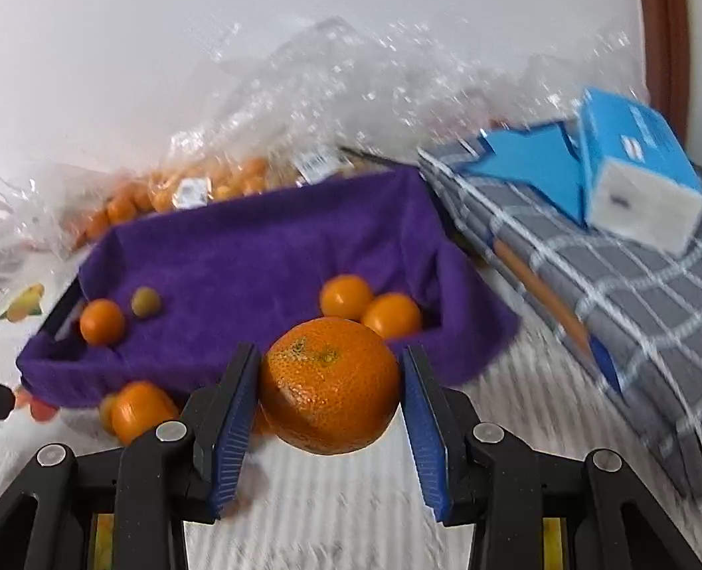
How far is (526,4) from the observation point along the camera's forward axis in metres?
0.39

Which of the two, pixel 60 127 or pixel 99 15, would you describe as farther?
pixel 60 127

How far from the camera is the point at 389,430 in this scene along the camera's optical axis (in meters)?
0.21

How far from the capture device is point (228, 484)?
7.6cm

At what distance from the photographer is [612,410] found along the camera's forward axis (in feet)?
0.59

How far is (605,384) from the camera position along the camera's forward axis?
0.603 feet

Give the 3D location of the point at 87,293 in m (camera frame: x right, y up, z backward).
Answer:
(-0.242, -0.013, -0.322)

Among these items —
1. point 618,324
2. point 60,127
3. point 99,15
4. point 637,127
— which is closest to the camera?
point 618,324

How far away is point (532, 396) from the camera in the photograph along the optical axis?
203 mm

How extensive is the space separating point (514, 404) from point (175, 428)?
0.18 m

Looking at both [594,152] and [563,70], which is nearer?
[594,152]

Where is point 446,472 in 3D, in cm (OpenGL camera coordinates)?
(1.9, -3.7, -7.4)

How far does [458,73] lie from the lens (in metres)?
0.42

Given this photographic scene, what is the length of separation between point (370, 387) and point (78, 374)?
230 millimetres

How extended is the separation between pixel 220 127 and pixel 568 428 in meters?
0.49

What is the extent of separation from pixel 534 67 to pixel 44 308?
66.0cm

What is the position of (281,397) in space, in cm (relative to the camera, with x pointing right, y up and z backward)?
(-1.8, -3.0, -10.5)

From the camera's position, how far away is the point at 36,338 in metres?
0.26

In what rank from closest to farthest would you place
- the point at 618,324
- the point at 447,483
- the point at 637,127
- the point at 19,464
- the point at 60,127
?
the point at 447,483, the point at 618,324, the point at 19,464, the point at 637,127, the point at 60,127

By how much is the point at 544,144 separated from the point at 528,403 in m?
0.25

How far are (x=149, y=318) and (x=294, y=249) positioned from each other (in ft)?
0.45

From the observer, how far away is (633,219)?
23.4 cm

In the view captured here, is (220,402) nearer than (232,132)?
Yes
